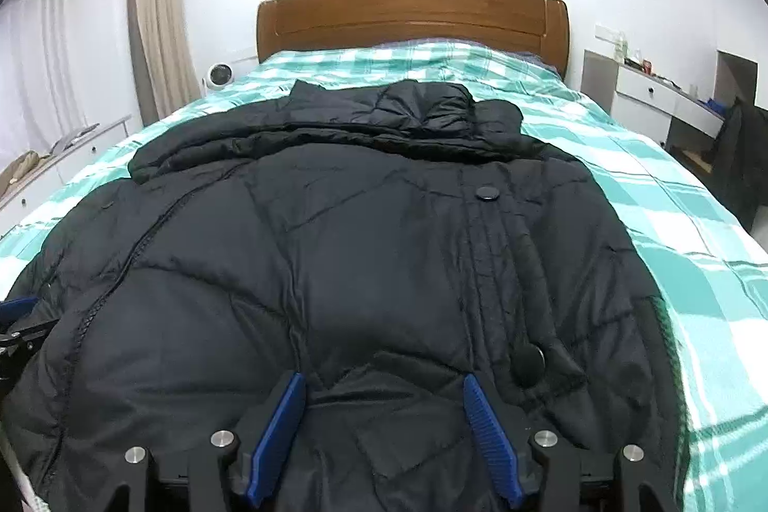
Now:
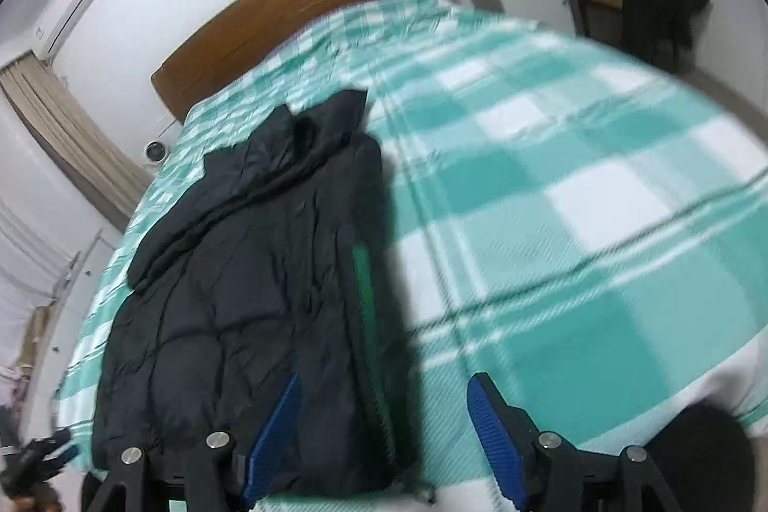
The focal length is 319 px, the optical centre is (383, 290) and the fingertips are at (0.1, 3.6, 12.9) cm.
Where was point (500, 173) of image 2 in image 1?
[696, 284]
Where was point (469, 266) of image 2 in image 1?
[698, 379]
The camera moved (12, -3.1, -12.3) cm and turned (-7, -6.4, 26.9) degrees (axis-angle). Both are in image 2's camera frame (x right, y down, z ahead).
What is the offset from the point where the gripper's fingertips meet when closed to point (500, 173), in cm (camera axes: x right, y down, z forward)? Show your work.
Match in image 1: (696, 284)
Lens distortion: too large to triangulate
Depth: about 24.1 cm
Right of the camera: about 9.8 cm
Down from the camera: about -9.8 cm
Offset = (right, down, depth) - fingertips = (9.8, -9.8, 24.1) - (0.1, 3.6, 12.9) = (9.7, -13.4, 11.2) cm
If I closed now, would that point be between the fingertips? no
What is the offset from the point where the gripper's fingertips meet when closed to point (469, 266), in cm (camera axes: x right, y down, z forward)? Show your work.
Match in image 1: (698, 379)
Lens distortion: too large to triangulate
Depth: about 20.5 cm
Right of the camera: about 5.7 cm
Down from the camera: about -1.6 cm
Offset = (right, down, depth) - fingertips = (5.7, -1.6, 20.5) - (0.1, 3.6, 12.9) = (5.6, -5.2, 7.6) cm
If I closed now, would that point be between the fingertips? no
